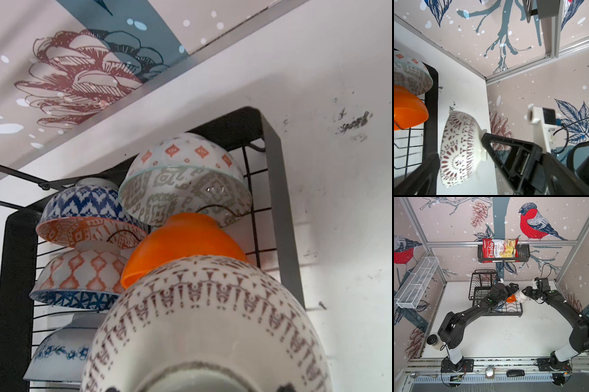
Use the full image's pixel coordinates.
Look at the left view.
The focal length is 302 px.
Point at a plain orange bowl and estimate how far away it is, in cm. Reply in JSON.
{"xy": [186, 240], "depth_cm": 22.3}
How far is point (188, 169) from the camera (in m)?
0.234
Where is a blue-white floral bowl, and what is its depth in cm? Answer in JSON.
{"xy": [59, 351], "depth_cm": 26.1}
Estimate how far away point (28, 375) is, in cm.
26.6
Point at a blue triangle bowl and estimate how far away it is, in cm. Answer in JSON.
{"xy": [87, 207], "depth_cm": 29.0}
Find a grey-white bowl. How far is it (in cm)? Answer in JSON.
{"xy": [186, 184], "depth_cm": 25.1}
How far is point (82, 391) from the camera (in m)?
0.116
